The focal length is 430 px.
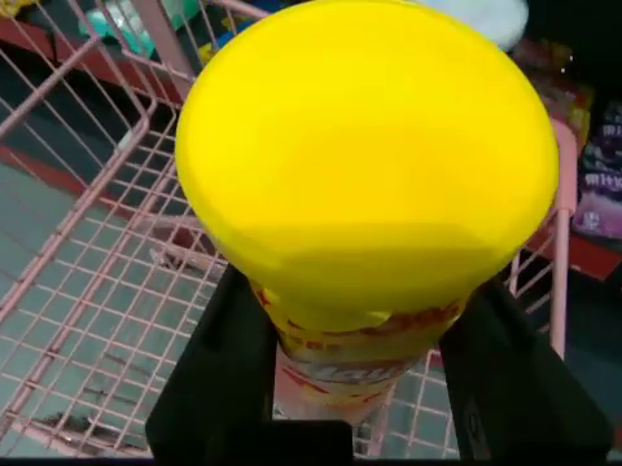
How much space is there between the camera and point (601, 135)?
56.9 cm

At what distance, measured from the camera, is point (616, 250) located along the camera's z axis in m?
0.488

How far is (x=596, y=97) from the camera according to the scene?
620mm

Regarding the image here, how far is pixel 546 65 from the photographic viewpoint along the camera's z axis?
630 mm

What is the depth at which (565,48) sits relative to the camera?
2.005 ft

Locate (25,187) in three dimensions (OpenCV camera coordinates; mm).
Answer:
(-748, -121, 1114)

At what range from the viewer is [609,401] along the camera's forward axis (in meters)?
0.797

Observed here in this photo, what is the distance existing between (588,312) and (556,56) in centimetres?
55.3

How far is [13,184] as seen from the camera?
112.1 cm

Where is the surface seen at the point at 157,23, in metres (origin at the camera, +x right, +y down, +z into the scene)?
(-0.139, -0.191, 0.385)

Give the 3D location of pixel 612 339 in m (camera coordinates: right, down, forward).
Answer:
(0.629, 0.223, 0.851)

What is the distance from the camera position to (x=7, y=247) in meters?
1.039

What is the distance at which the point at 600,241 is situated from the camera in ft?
1.614
